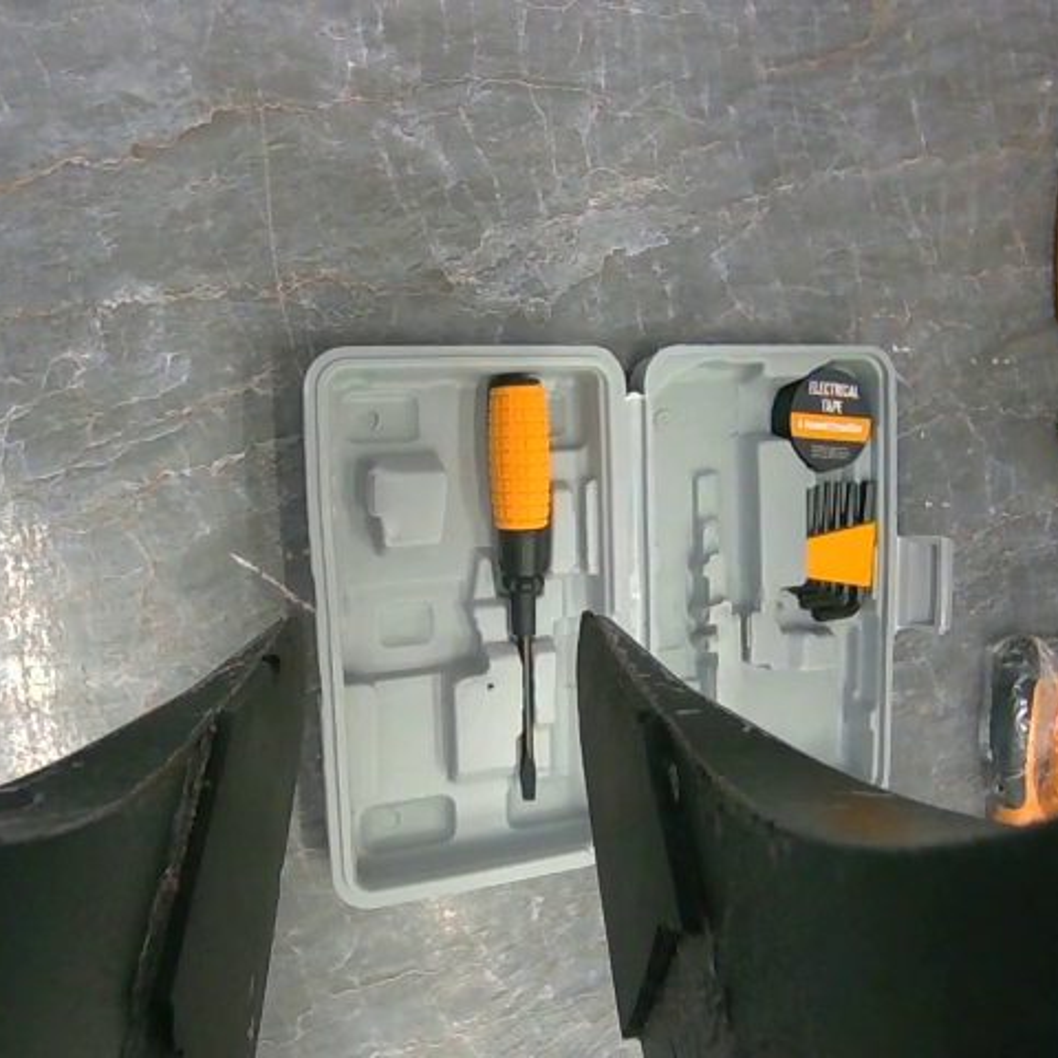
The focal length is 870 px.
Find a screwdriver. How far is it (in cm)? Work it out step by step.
Location: (519, 428)
Endpoints: (517, 375), (529, 798)
Size in the image = √((529 - 517)² + (798 - 375)²) = 423 px
Actual size ≈ 16.2 cm
Distance from the camera = focal length × actual size / size in the image = 870 × 16.2 / 423 = 33.3 cm
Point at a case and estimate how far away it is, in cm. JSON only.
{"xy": [675, 486], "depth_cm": 35.7}
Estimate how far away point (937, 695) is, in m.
0.417
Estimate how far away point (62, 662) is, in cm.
29.6
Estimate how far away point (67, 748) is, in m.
0.298
